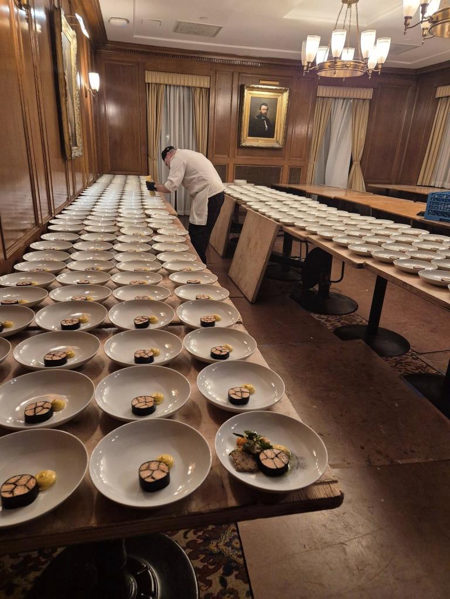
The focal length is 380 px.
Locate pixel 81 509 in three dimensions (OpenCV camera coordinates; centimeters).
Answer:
(-26, 39, 70)

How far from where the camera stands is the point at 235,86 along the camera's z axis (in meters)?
7.88

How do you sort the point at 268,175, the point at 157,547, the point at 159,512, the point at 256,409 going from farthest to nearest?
the point at 268,175 → the point at 157,547 → the point at 256,409 → the point at 159,512

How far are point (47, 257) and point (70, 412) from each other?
139cm

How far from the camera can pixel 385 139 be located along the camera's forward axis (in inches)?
352

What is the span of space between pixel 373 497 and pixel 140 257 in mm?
1643

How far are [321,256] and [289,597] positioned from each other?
2.91 metres

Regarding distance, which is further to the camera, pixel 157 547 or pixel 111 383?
pixel 157 547

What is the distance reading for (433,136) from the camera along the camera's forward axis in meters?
8.34

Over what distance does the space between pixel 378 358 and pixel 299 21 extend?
5.57 meters

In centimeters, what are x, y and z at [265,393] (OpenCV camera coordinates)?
(11, 25, 102)

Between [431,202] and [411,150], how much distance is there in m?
6.51

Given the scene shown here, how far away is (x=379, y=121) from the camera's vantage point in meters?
8.79

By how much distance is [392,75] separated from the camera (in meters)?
8.41

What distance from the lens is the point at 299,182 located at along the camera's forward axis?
28.9 ft

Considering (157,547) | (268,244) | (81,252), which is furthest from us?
(268,244)

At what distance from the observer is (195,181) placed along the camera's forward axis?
14.1 ft

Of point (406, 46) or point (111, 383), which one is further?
point (406, 46)

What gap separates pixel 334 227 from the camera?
3.00 meters

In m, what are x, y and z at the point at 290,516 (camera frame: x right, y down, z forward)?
(0.27, 0.90, 1.58)

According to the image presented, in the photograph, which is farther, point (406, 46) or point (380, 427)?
point (406, 46)

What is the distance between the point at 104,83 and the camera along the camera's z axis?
7.39 meters

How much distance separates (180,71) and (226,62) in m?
0.96
